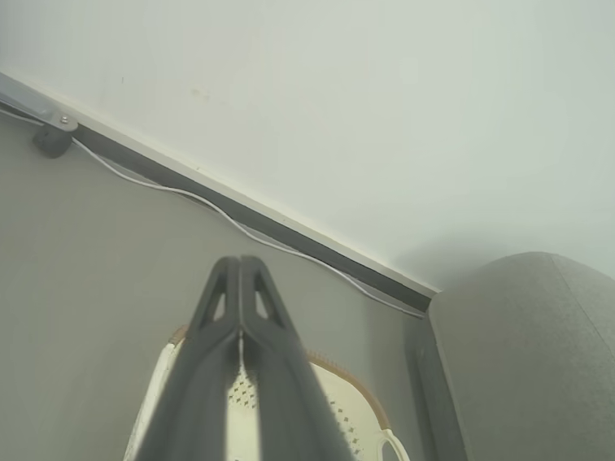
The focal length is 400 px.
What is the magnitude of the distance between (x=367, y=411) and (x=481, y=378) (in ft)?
0.76

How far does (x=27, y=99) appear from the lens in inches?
25.45

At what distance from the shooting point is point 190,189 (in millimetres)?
815

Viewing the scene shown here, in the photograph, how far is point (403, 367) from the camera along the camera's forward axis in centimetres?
86.9

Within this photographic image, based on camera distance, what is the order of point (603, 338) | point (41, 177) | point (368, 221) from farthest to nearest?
point (368, 221) → point (41, 177) → point (603, 338)

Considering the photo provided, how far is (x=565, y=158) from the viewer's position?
766 millimetres

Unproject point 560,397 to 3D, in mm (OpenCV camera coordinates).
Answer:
(325, 216, 547)

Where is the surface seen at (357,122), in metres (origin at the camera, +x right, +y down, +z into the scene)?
(0.087, -0.192, 0.727)

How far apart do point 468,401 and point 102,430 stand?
21.36 inches

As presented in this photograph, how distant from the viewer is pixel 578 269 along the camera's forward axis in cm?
69.9

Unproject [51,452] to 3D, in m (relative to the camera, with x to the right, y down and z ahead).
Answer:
(-0.293, 0.258, 0.409)

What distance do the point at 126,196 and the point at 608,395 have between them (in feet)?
2.59

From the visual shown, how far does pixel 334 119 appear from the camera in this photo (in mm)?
723

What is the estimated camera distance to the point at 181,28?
0.62 m

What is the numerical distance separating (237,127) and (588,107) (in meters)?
0.59

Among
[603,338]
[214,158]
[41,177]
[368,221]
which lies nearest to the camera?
[603,338]

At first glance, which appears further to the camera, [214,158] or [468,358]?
[214,158]

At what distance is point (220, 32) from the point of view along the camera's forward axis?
0.62m

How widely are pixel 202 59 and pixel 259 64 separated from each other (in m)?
0.10

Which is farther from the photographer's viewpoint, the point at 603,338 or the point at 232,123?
the point at 232,123

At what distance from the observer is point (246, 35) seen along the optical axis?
2.065ft

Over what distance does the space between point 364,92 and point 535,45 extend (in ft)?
0.84

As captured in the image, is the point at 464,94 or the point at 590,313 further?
the point at 464,94
